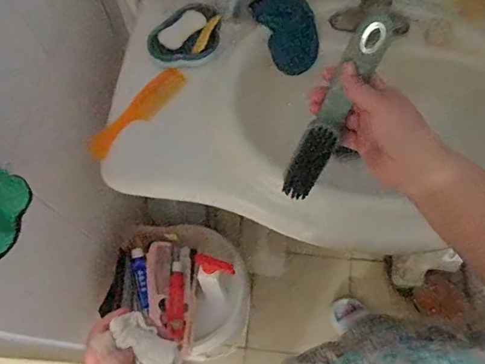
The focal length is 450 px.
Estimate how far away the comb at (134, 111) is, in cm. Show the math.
Opposite edges: (93, 157), (179, 70)
Physical size ≈ 19.5 cm
Size in the image = sqrt((179 - 93)^2 + (157 - 70)^2) = 122 px
Depth = focal length * physical size / size in the image = 450 * 19.5 / 122 = 71.9 cm
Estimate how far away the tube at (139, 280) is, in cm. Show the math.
Opposite edges: (138, 247), (142, 311)
Physical size ≈ 13.7 cm
Size in the image = sqrt((142 - 138)^2 + (311 - 247)^2) = 64 px
Depth = focal length * physical size / size in the image = 450 * 13.7 / 64 = 96.3 cm
